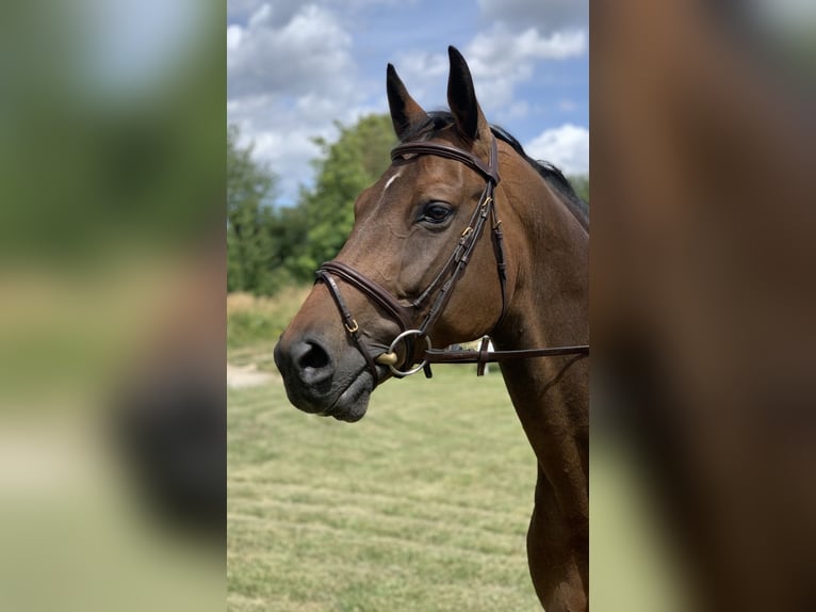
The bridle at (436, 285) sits 6.5 ft from the camera.
